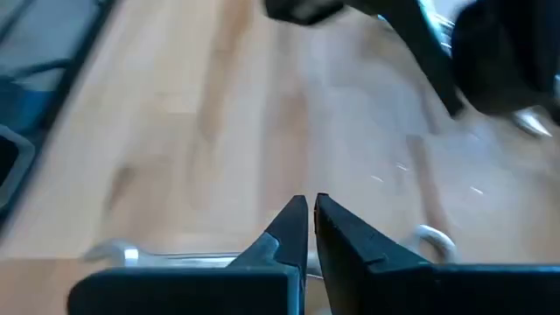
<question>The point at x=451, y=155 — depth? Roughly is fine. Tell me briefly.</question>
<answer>Looks like 166 mm.</answer>
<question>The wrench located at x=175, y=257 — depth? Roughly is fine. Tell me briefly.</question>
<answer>Looks like 144 mm.</answer>
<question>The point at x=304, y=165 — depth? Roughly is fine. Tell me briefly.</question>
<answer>Looks like 168 mm.</answer>
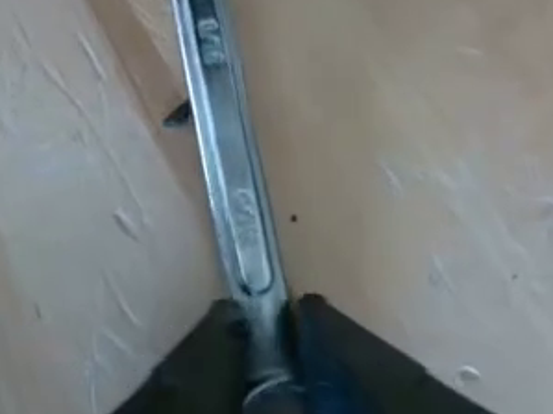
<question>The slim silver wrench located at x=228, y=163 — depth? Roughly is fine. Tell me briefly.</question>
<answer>Looks like 91 mm.</answer>
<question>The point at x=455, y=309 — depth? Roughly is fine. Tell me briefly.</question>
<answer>Looks like 97 mm.</answer>
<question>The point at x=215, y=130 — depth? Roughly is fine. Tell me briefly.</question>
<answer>Looks like 91 mm.</answer>
